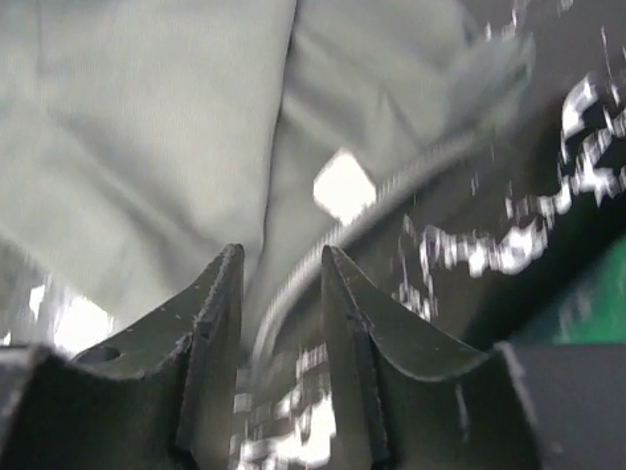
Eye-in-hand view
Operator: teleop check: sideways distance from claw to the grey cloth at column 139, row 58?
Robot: left 6.6 cm
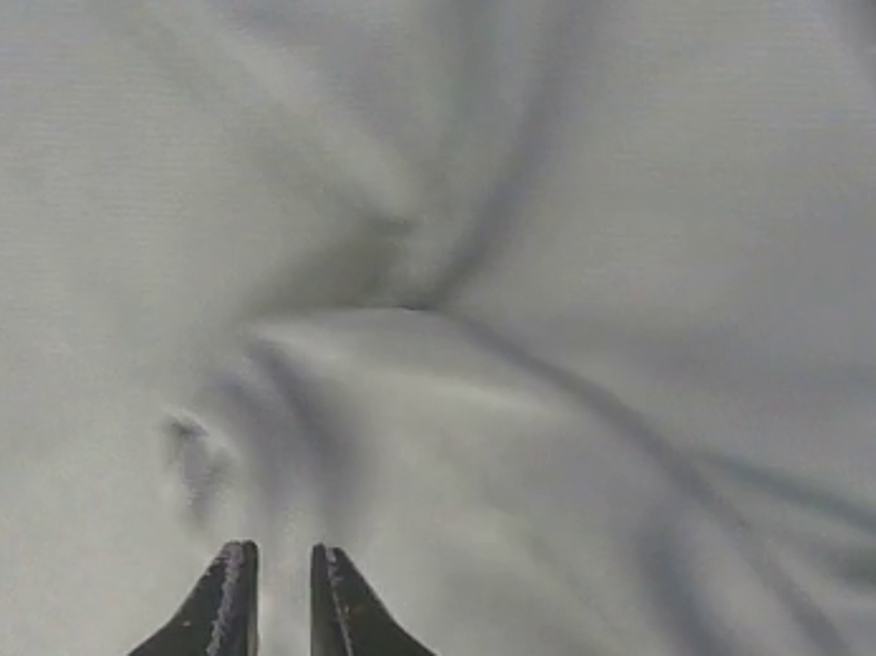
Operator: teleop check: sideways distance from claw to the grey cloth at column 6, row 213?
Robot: left 5.6 cm
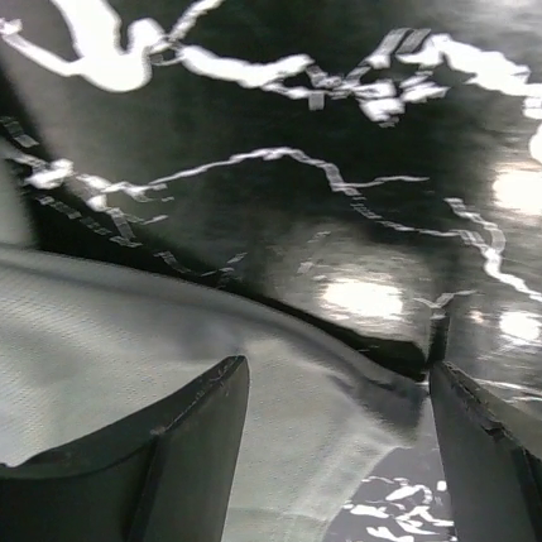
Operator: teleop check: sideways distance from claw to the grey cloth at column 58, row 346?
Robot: left 7.7 cm
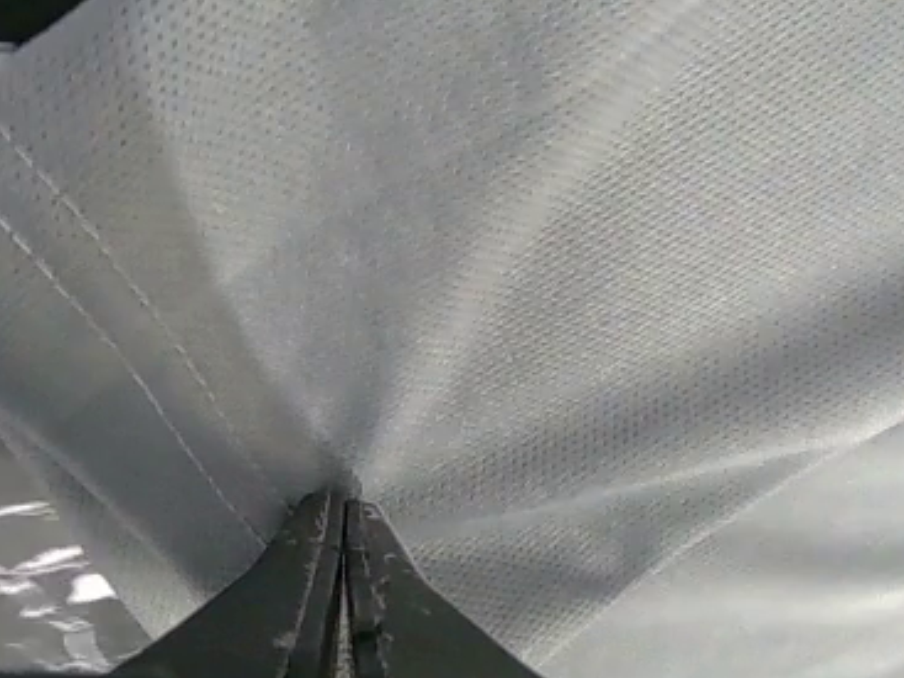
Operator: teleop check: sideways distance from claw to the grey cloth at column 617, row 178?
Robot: right 3.8 cm
